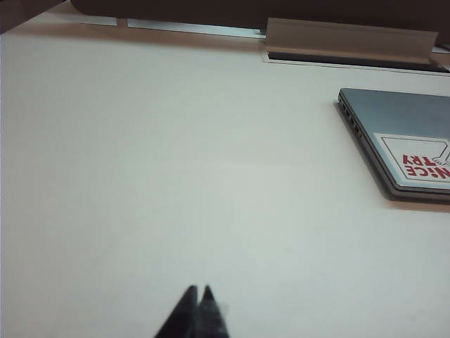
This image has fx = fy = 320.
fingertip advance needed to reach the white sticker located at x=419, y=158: 24.8 cm
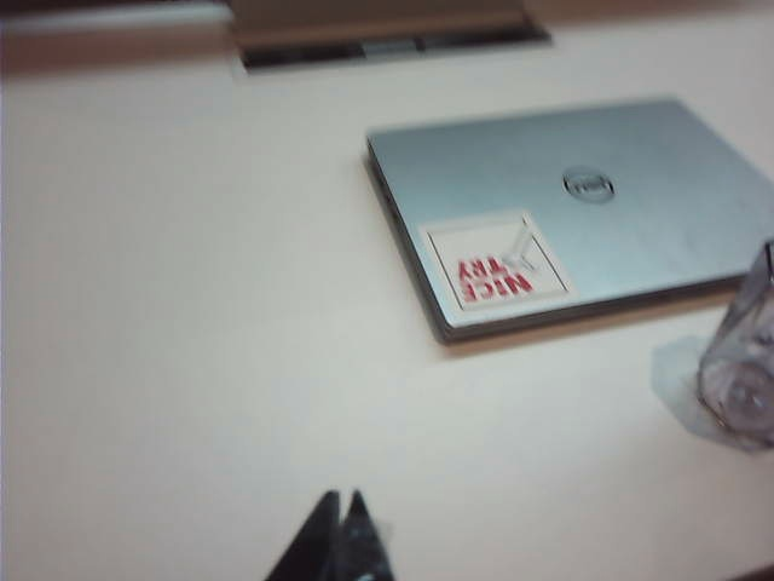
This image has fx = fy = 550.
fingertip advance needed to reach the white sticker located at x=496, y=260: 28.8 cm
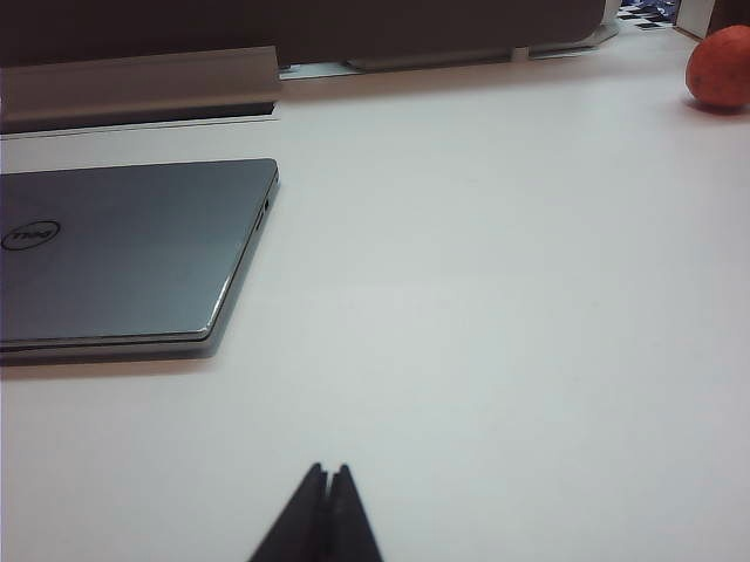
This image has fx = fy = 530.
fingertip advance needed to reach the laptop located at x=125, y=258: 24.6 cm
